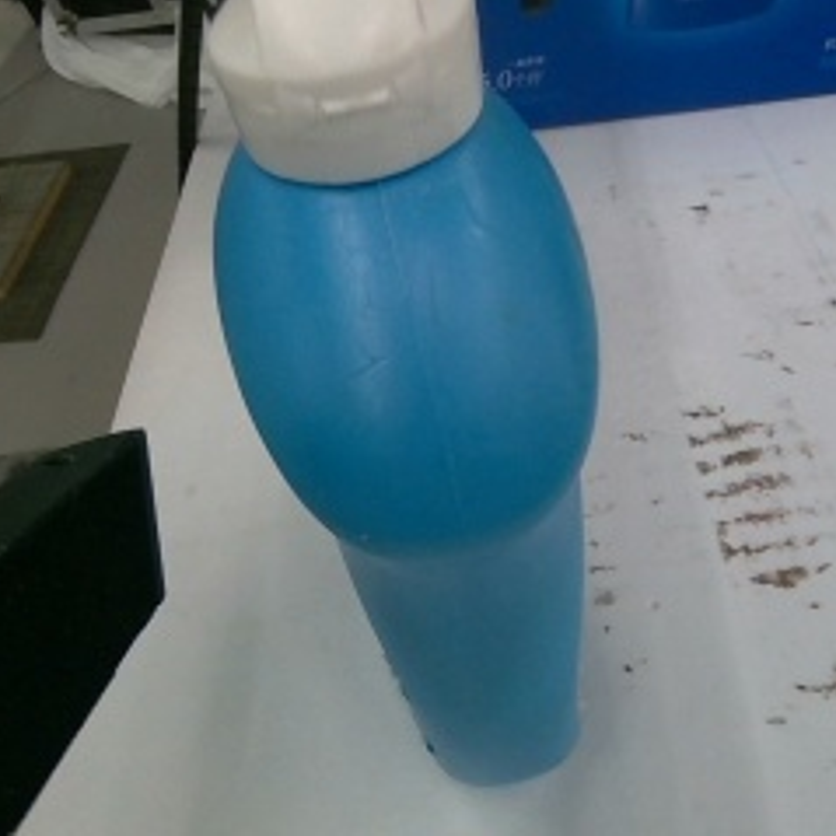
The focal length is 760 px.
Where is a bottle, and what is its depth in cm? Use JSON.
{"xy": [424, 386], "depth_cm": 9.1}
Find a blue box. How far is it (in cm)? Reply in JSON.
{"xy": [729, 50], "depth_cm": 36.5}
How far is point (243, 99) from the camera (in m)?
0.09
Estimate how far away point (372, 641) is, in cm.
24.0
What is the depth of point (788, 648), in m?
0.22
